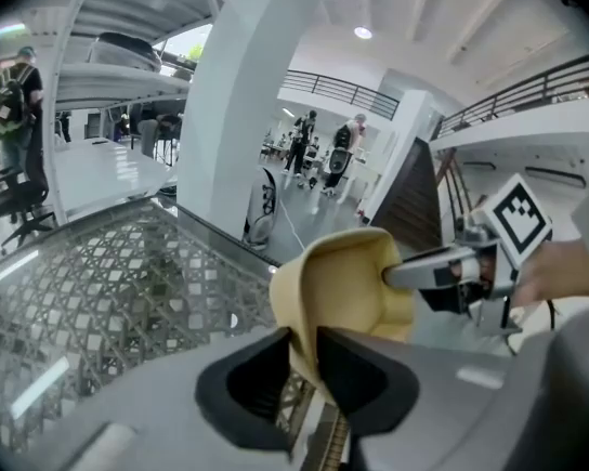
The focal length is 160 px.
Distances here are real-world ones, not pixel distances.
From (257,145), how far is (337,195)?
2.48m

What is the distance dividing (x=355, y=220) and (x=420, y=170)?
2598 mm

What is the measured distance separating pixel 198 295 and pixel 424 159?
525.7 cm

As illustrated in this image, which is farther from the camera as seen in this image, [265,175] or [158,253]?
[265,175]

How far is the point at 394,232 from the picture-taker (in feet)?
6.83

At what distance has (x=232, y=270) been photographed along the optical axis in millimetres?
294

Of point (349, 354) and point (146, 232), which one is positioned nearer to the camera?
point (349, 354)

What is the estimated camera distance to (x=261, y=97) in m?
0.48

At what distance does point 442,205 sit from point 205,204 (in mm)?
4288

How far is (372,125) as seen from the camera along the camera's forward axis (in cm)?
408.1

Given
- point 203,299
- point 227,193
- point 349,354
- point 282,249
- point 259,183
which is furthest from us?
point 282,249

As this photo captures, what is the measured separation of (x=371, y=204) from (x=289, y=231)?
1473 mm

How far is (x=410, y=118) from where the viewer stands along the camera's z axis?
1.73 meters

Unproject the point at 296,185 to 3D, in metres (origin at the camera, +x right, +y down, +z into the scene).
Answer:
(0.026, -0.819, 2.645)

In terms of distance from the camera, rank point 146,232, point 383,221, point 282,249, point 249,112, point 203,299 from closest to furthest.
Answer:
point 203,299, point 146,232, point 249,112, point 282,249, point 383,221

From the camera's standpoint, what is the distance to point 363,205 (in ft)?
7.84

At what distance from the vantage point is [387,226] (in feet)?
6.93

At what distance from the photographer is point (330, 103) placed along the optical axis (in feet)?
13.89

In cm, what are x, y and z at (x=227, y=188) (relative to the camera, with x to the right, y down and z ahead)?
(-24.6, -17.5, 57.8)

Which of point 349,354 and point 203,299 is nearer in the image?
point 349,354

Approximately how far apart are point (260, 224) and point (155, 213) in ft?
1.77

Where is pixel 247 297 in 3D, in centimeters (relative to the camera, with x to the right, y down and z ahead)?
(-8.2, 10.6, 26.4)

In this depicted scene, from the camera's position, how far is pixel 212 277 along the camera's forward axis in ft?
0.88
